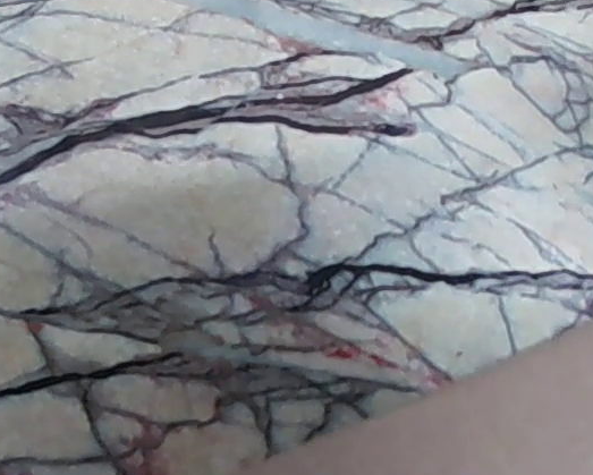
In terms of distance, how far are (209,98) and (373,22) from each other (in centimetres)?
12.8

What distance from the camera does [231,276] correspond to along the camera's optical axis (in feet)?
1.213

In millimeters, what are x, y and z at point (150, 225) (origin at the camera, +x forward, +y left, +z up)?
(372, 72, 7)

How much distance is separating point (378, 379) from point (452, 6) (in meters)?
0.272

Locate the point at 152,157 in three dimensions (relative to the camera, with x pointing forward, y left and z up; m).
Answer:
(0.389, 0.074, 0.042)

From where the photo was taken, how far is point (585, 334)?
8.21 inches

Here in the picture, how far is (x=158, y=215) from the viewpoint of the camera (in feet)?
1.230

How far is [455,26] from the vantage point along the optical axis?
19.18 inches

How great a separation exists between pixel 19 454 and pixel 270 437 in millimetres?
114

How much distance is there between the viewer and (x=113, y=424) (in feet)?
1.065

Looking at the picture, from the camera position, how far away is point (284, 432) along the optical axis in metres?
0.342

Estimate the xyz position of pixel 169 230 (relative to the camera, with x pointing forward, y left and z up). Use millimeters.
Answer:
(373, 63, 4)

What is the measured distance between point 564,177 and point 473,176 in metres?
0.068

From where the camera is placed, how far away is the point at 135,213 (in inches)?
14.68

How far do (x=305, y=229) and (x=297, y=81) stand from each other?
0.096 metres

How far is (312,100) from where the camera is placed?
1.410ft

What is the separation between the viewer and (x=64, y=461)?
31.2 centimetres
